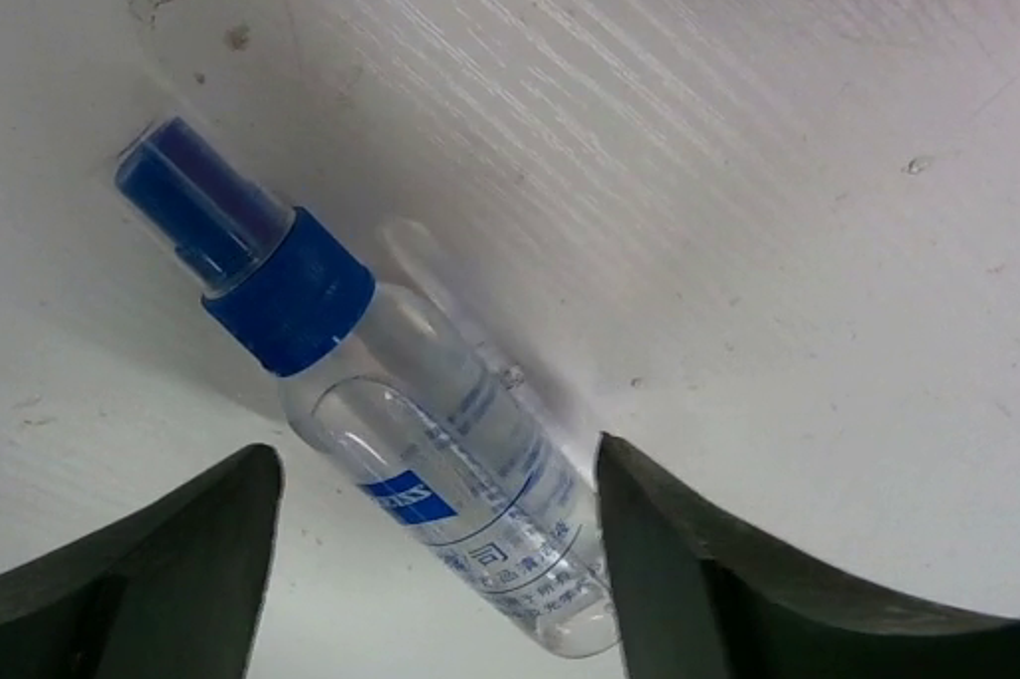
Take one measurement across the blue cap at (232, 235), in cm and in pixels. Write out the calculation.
True span ≈ 4.3 cm
Endpoints: (139, 142), (338, 341)
Span in the image = √((338 - 139)² + (341 - 142)²) = 281 px
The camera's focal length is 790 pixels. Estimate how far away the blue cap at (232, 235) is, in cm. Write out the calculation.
Distance from the camera = focal length · true span / span in the image = 790 · 4.3 / 281 = 12.1 cm
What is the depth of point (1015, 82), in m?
0.132
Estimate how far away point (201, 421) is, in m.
0.159
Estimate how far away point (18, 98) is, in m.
0.119
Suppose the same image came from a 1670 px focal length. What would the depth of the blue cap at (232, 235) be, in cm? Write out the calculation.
Distance from the camera = focal length · true span / span in the image = 1670 · 4.3 / 281 = 25.6 cm
